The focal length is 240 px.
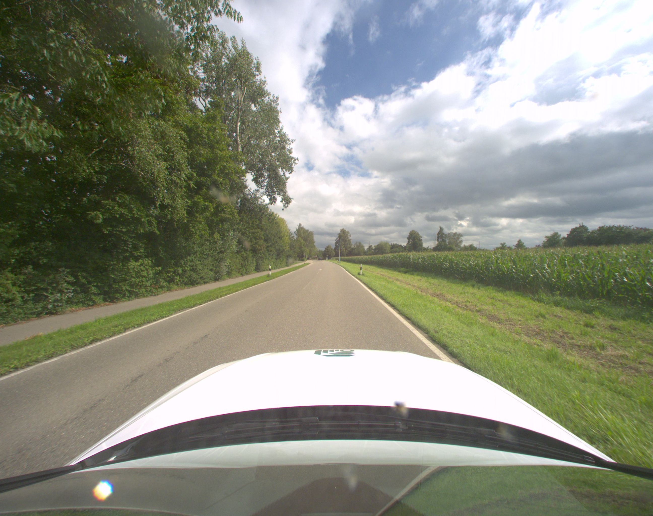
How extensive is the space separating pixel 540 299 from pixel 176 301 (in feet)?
45.8

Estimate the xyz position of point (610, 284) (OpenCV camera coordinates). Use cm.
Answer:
(877, 85, 766)

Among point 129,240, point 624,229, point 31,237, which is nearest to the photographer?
point 31,237

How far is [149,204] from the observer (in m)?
11.8

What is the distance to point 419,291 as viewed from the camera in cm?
1191

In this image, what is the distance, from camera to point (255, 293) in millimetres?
10931

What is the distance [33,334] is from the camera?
6089mm

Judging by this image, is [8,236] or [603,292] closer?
[8,236]

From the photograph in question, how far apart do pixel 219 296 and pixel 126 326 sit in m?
4.21

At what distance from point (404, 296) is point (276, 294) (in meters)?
5.15

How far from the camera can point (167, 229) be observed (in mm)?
16450

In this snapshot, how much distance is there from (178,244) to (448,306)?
14.7m

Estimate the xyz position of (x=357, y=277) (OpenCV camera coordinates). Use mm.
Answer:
(1980, 1512, 18361)

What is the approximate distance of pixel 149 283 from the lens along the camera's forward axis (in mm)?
12647

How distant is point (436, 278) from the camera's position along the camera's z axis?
1715 cm

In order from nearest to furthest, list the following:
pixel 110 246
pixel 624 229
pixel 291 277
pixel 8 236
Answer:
pixel 8 236 → pixel 110 246 → pixel 291 277 → pixel 624 229

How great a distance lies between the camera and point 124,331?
5.50 meters

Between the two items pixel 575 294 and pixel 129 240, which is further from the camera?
pixel 129 240

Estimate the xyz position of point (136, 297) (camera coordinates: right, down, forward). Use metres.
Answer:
(-9.84, 2.04, 12.36)

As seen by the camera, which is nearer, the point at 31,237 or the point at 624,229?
the point at 31,237

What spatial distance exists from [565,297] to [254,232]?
28037mm

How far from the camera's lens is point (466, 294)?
10497mm

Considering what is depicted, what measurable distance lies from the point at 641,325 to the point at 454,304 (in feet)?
13.1
